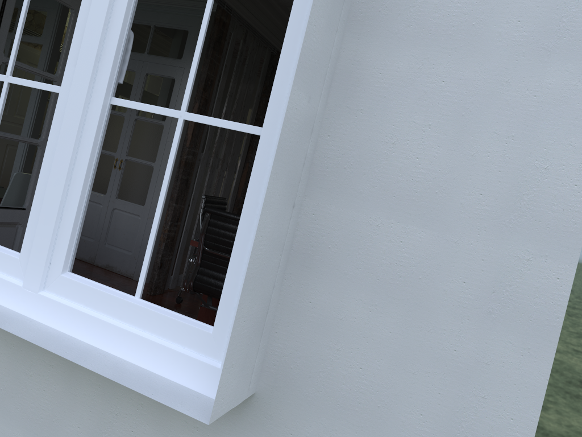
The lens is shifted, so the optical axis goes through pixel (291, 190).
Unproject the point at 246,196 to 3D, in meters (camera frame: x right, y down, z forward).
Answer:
(-0.12, 0.02, 1.36)

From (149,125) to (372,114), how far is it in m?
4.15

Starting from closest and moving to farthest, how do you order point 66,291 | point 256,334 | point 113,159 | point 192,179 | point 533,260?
point 533,260, point 256,334, point 66,291, point 192,179, point 113,159

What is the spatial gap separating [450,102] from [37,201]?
1298 mm

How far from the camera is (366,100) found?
54.6 inches

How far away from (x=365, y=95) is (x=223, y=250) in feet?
7.04

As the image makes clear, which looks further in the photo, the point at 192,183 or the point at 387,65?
the point at 192,183

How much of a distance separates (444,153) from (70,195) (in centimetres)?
113

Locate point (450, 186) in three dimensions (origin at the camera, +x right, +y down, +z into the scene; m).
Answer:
(0.41, -0.01, 1.29)

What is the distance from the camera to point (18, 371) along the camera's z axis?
5.73 feet

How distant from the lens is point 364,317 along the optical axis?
134 centimetres

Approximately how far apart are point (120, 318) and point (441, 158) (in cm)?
101

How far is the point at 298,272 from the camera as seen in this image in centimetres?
142

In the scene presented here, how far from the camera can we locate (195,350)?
1.37 metres

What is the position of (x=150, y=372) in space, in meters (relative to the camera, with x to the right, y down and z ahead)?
(-0.39, 0.50, 1.39)

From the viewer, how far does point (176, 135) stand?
1481 mm

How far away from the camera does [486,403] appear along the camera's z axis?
122 centimetres

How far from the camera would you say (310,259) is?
1407 mm

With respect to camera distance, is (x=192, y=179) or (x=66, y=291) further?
(x=192, y=179)

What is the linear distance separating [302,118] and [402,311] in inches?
22.1

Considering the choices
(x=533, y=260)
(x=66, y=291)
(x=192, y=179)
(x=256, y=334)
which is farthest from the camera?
(x=192, y=179)

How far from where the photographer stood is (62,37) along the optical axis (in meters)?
3.26

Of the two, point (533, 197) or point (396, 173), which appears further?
point (396, 173)
